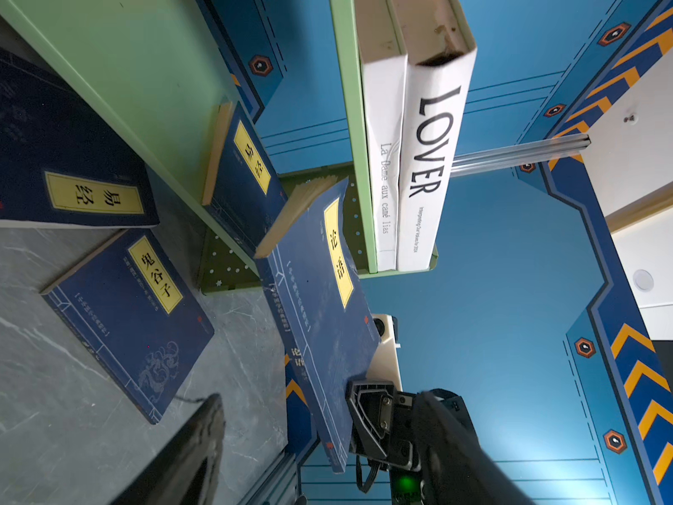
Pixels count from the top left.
Prompt: Could a parallel gripper set to 3.9 inches close around the lighter navy book near [133, 314]?
Response: No

Prompt: What does the lighter navy book near [133, 314] measure lengthwise (inches)? Just the number.
Response: 7.3

Prompt: From this vantage point, how far off is the dark navy book near [32, 144] (inches)? Just the number.
Response: 9.1

Prompt: Depth estimate for the yellow label near [253, 158], please. Measure in inches. Just the number.
Response: 13.6

